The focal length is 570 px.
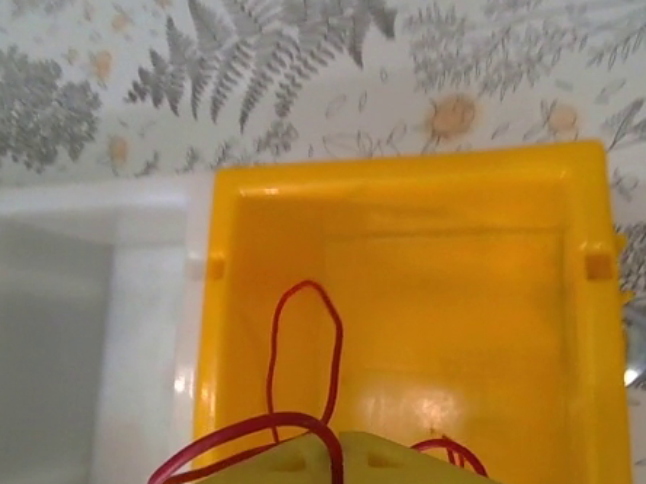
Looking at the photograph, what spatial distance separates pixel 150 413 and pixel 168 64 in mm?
185

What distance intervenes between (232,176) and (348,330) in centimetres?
9.1

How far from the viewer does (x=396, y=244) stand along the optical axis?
24.2 centimetres

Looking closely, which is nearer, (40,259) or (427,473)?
(427,473)

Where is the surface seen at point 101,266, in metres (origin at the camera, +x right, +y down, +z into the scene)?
(-0.110, 0.012, 0.282)

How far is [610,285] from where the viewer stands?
0.467 ft

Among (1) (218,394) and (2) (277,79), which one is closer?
(1) (218,394)

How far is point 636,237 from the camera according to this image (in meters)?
0.211

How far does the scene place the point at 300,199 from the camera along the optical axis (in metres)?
0.184

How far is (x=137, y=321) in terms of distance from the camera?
0.287 meters

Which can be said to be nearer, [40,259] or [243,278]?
[243,278]

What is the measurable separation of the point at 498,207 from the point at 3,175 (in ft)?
1.001

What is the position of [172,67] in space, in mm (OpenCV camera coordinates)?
(-83, -96, 312)

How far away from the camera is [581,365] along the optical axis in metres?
0.143

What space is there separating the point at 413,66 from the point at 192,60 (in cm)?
12.4

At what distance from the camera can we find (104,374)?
0.288 m

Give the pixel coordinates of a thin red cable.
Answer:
(339, 333)

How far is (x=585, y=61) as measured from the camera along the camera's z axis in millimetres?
229

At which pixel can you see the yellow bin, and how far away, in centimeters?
(557, 173), 15.1 centimeters
